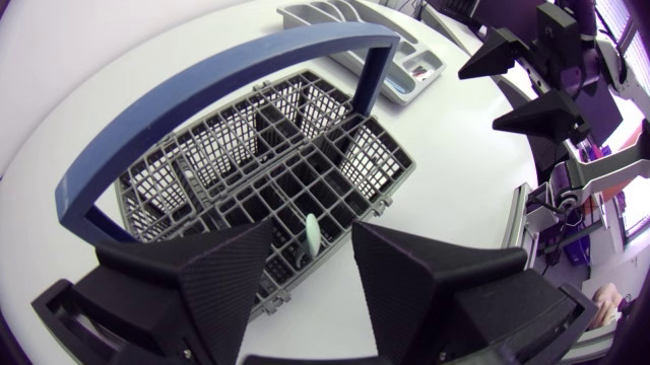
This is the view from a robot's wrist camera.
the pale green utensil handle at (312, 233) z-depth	119 millimeters
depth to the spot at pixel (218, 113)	177 millimeters
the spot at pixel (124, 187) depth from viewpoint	138 millimeters
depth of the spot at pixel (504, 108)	536 millimeters
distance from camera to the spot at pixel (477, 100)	503 millimeters
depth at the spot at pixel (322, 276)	240 millimeters
